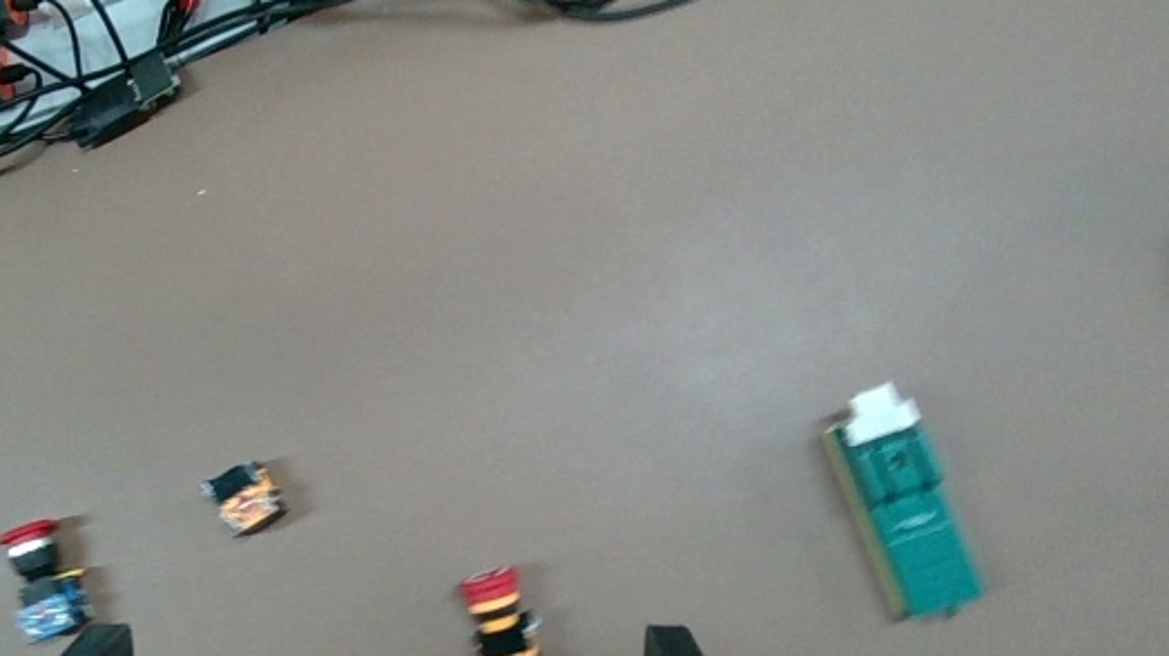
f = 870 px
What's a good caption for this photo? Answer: A few small, colourful objects lie scattered on a plain brownish-grey surface, with cables in a corner.
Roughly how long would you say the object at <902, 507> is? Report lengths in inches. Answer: 5.4 in.
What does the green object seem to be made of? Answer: Probably plastic
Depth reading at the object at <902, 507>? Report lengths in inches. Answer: 20.0 in.
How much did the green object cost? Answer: Can't tell from the photo
